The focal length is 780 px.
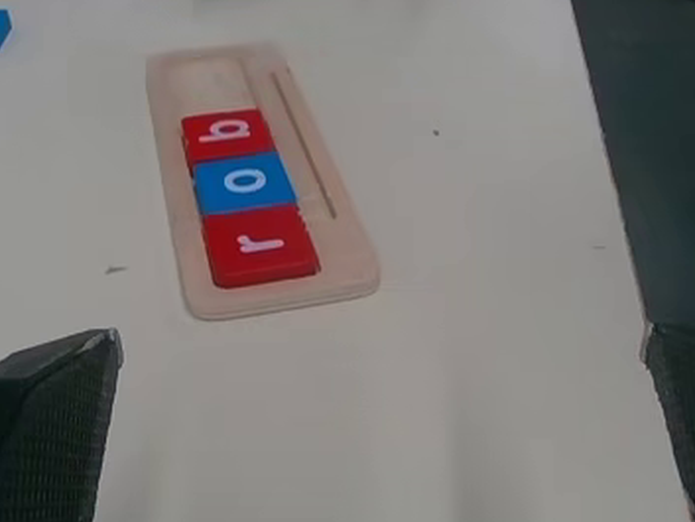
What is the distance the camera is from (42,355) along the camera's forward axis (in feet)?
0.279

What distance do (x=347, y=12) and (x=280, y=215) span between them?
7.68 inches

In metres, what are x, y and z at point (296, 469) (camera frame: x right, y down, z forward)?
(-0.013, 0.056, 0.207)

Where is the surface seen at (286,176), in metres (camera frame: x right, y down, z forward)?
(-0.023, -0.032, 0.294)

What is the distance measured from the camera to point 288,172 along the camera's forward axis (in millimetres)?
307

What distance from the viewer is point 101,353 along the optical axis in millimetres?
97

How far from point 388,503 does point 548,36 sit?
288 millimetres

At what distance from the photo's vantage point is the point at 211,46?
39.7 cm

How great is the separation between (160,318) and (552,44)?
0.257 m

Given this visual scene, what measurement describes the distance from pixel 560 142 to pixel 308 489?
7.72 inches

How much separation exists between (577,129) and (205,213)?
0.168m

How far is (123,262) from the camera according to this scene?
270 mm

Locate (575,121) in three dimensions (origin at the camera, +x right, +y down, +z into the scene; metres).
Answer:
(0.101, -0.062, 0.344)

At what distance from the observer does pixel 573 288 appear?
0.863 ft

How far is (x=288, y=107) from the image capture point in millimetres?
348

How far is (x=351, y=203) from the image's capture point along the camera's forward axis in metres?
0.294

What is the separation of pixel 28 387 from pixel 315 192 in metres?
0.229

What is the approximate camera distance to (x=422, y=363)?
0.236 metres
